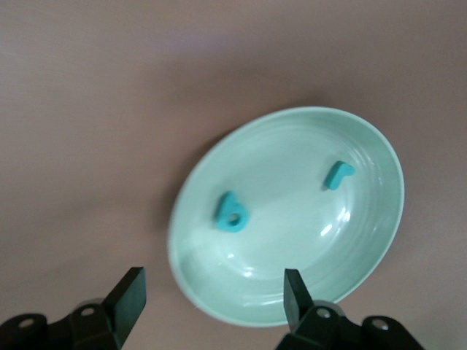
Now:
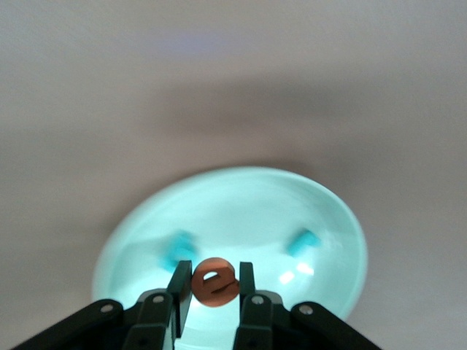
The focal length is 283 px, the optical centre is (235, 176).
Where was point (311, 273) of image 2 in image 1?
[354, 202]
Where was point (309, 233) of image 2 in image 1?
[343, 164]
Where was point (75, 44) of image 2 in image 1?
[90, 47]
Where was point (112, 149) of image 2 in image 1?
[147, 133]
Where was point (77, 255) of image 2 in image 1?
[143, 238]
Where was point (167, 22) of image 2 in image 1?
out of view
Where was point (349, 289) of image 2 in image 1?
[394, 205]
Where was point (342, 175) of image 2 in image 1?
[358, 99]
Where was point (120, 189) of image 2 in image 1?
[163, 168]
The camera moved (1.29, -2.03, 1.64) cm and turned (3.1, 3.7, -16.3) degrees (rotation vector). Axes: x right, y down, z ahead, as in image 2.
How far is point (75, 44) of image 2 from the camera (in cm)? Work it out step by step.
Same point in image 1: (90, 47)
Lens distortion: small
With the camera's turn undone = (90, 47) rotated by (-3.1, -3.7, 16.3) degrees = (111, 23)
Shift in x = 111 - 75 = 36 px
Pixels from centre = 111 - 235 = -124 px
Depth = (focal length * move right - pixels from centre * move ahead) / shift = (283 * 1.29 - (-124) * 1.64) / 36 = (365.07 - (-203.36)) / 36 = 568.43 / 36 = 15.8 cm
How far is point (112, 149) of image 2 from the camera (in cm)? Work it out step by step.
Same point in image 1: (147, 133)
Lens distortion: small
With the camera's turn undone = (147, 133) rotated by (-3.1, -3.7, 16.3) degrees = (141, 122)
Shift in x = 141 - 112 = 29 px
Pixels from centre = 141 - 235 = -94 px
Depth = (focal length * move right - pixels from centre * move ahead) / shift = (283 * 1.29 - (-94) * 1.64) / 29 = (365.07 - (-154.16)) / 29 = 519.23 / 29 = 17.9 cm
